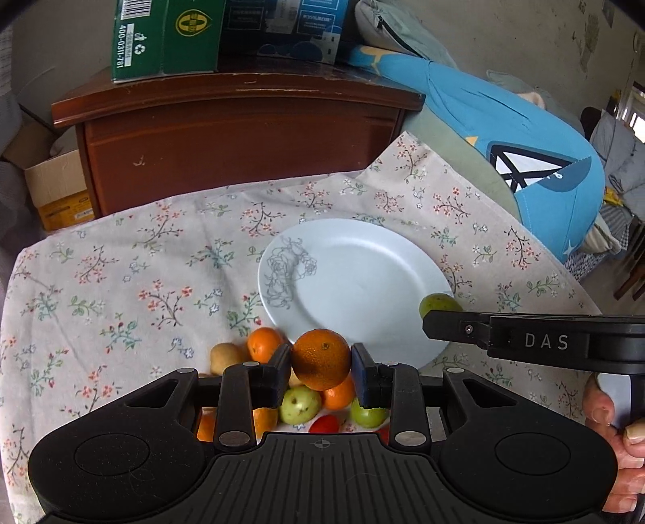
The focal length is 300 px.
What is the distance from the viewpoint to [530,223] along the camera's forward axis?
0.981ft

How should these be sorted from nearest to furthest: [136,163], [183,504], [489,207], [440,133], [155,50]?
1. [183,504]
2. [155,50]
3. [136,163]
4. [489,207]
5. [440,133]

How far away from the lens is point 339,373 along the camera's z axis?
141mm

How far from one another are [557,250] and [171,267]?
1.443 feet

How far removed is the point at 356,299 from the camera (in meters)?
0.296

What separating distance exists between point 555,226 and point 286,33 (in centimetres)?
54.2

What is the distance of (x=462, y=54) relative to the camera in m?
0.737

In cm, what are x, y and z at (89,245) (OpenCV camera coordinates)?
(-27.3, -3.9, 27.3)

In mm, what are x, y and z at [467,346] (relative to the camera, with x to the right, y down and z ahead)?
(150, 71, 282)

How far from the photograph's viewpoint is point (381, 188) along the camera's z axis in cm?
46.4

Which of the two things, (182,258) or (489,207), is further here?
(489,207)

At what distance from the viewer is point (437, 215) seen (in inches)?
16.37

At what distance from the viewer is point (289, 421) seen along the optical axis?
191mm

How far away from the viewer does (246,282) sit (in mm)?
290

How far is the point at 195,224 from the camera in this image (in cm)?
32.6

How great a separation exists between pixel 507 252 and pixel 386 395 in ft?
1.073

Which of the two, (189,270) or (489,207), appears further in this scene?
(489,207)

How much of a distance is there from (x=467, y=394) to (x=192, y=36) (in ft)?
1.138

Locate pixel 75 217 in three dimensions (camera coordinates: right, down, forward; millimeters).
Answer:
(-431, -107, 384)

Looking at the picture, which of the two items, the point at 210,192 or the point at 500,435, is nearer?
the point at 500,435

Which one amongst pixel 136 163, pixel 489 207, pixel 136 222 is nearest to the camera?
pixel 136 163

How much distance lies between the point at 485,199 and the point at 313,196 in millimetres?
236

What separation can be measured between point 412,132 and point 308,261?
29.5 centimetres
